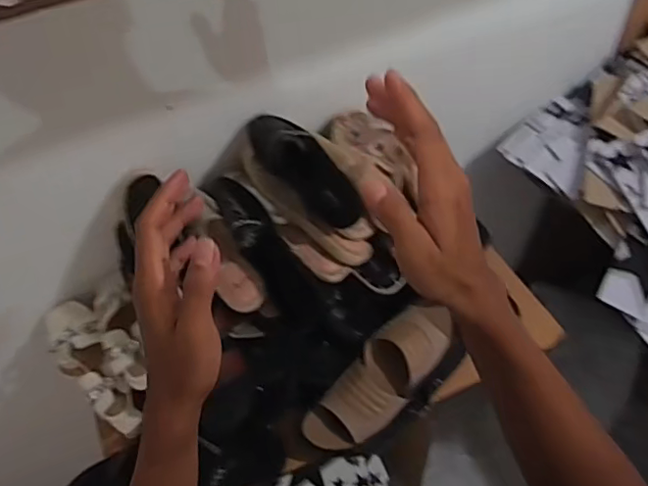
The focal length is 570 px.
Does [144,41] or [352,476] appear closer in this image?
[144,41]

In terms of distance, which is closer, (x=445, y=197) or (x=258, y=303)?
(x=445, y=197)

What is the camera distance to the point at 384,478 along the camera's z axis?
1380 millimetres

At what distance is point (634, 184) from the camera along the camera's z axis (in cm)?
103.3

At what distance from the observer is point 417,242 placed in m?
0.366

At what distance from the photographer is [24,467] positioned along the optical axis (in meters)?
1.563

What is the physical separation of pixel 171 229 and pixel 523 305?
31.55 inches

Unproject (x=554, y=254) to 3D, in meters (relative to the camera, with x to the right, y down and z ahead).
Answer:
(0.680, 0.034, 1.726)

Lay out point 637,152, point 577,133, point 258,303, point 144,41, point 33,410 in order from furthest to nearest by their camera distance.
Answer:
point 33,410
point 577,133
point 637,152
point 258,303
point 144,41

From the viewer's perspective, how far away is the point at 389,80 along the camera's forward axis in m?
0.379

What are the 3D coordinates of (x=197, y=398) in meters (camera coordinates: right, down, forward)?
(-0.083, 0.102, 0.370)

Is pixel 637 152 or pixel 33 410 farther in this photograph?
pixel 33 410

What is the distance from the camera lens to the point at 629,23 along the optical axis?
3.895ft

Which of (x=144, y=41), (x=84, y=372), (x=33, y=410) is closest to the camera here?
(x=144, y=41)

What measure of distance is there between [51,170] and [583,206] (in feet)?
3.363

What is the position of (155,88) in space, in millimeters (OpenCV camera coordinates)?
(-237, -217, 791)

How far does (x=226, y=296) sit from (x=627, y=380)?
123.5cm

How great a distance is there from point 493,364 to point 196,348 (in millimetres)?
225

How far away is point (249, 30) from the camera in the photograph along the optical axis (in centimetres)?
78.9

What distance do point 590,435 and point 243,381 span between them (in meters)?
0.514

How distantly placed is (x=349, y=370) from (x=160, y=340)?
23.26 inches

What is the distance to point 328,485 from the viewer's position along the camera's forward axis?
1.355 metres

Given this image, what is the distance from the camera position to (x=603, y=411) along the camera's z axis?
157.8 cm
